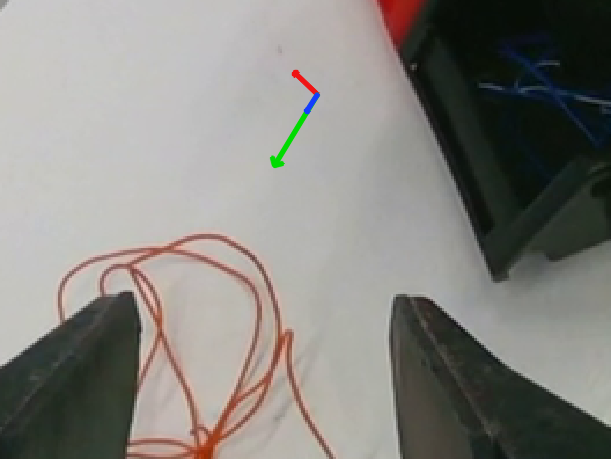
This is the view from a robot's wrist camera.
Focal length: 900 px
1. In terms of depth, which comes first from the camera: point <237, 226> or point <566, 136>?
point <566, 136>
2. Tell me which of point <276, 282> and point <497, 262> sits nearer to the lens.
point <497, 262>
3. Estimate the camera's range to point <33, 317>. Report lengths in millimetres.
434 millimeters
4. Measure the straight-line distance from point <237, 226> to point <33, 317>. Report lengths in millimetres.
110 millimeters
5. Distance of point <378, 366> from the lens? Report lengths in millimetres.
369 millimeters
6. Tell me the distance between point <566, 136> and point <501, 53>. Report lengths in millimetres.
50 millimeters
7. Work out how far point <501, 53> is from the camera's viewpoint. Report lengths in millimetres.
384 millimeters
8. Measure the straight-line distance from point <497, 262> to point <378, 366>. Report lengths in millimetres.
69 millimeters
